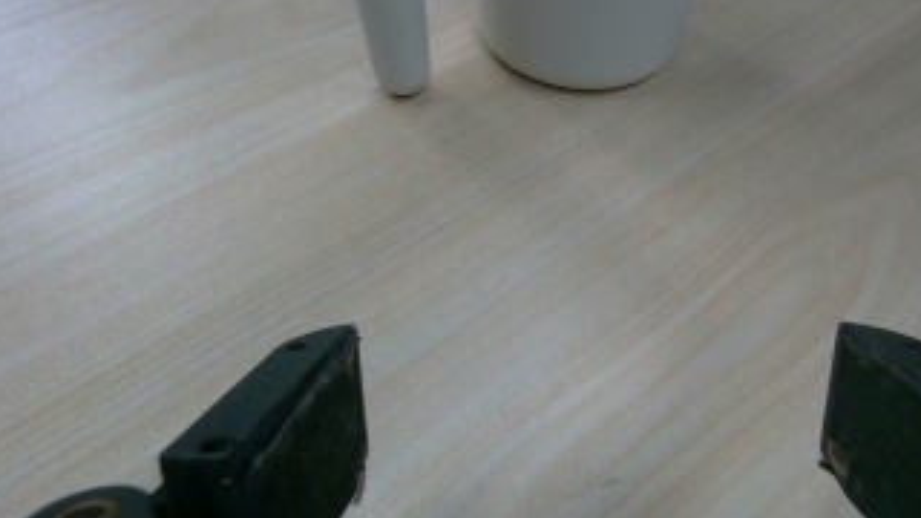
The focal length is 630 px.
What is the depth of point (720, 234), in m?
0.174
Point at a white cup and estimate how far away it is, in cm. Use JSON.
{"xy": [582, 27], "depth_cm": 18.5}
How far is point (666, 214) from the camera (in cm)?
17.7
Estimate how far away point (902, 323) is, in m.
0.162
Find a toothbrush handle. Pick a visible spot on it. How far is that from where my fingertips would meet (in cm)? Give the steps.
Where the fingertips would meet: pixel (600, 355), depth ≈ 11.4 cm
Toothbrush handle: pixel (395, 38), depth ≈ 17.8 cm
Ahead = object depth − fingertip depth = 17.8 − 11.4 = 6.4 cm
Right of the fingertips ≈ -5.3 cm
Down from the fingertips ≈ -8.6 cm
Straight-line distance = √(ahead² + right² + down²) = √(6.4² + (-5.3)² + (-8.6)²) = 12.0 cm
